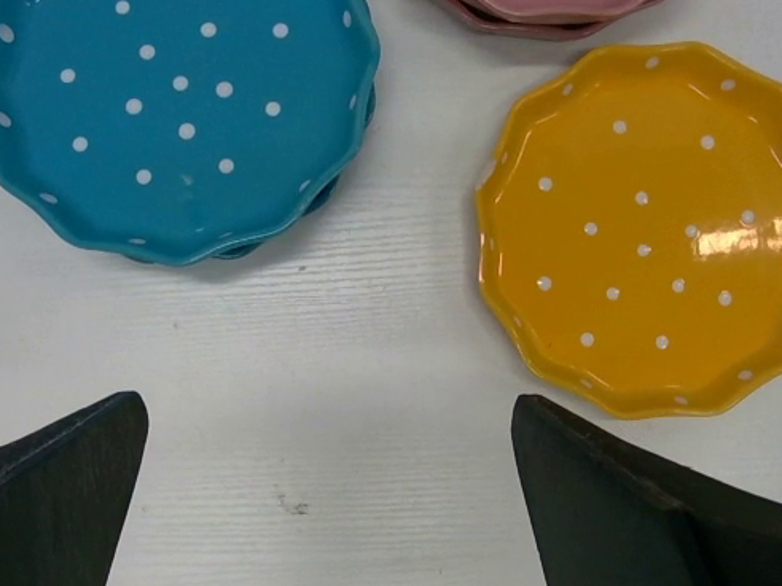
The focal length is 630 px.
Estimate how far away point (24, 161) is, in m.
0.299
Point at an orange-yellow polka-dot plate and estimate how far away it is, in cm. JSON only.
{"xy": [661, 196], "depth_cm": 32.8}
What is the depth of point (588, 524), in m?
0.104
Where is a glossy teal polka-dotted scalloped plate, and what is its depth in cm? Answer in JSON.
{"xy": [172, 93], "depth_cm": 30.7}
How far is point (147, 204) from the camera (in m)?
0.303
